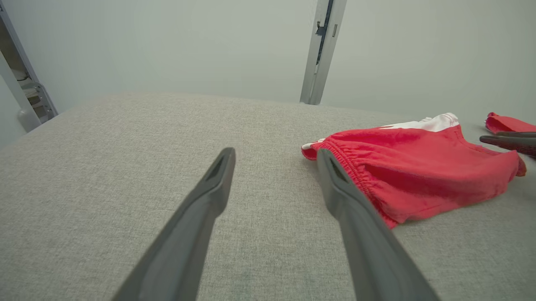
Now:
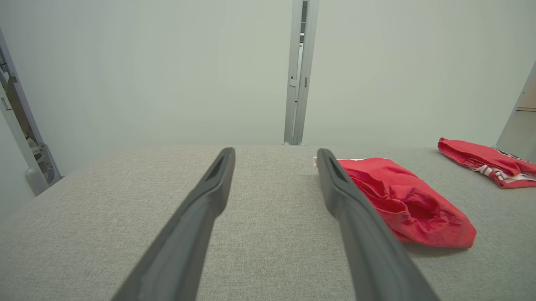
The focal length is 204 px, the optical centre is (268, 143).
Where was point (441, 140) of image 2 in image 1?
[491, 115]
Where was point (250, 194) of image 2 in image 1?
[263, 158]
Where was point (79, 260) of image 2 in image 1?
[45, 225]
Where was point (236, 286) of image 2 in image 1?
[241, 280]
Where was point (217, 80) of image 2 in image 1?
[230, 19]
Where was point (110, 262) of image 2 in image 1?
[81, 231]
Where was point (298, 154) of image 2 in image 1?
[321, 115]
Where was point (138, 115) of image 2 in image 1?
[138, 57]
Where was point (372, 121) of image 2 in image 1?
[404, 86]
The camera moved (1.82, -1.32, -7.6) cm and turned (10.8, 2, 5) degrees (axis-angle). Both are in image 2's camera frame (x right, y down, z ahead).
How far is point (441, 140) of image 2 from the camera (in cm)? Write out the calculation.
Match in image 1: (491, 115)
Lens distortion: too large to triangulate
Depth ≈ 52.6 cm
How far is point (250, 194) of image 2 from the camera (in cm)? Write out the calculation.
Match in image 1: (263, 158)
Lens distortion: small
Corrected for the turn = (263, 158) rotated by (-10.8, -2, -5) degrees = (259, 198)
Parallax in x = 259 − 250 = 9 px, too small to triangulate
Depth ≈ 33.3 cm
